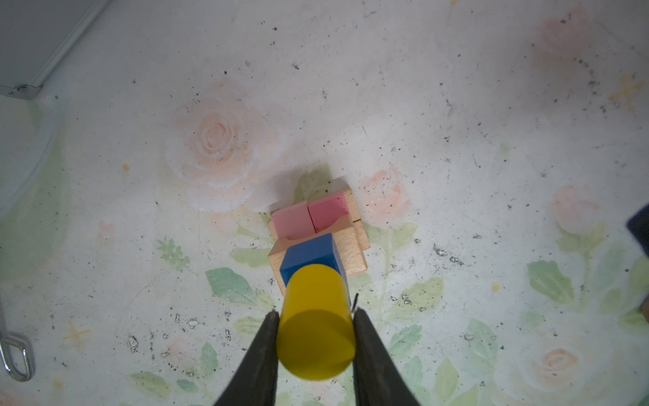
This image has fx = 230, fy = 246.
<question>Compute the distance between the fingertips and the upright blue block at (x=309, y=256).</question>
<answer>About 3.3 cm.</answer>
<question>Compute the distance between the fingertips and the yellow cylinder at (x=316, y=337).</question>
<answer>About 1.4 cm.</answer>
